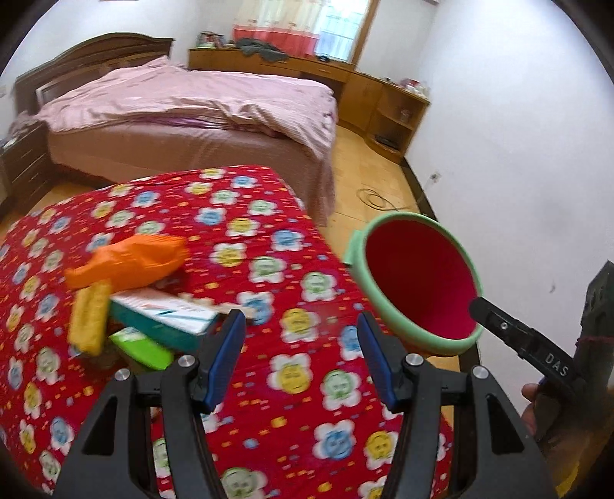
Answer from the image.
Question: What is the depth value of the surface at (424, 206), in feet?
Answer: about 5.3 feet

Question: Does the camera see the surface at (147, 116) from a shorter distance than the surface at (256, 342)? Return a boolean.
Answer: false

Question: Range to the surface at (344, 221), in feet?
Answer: about 4.3 feet

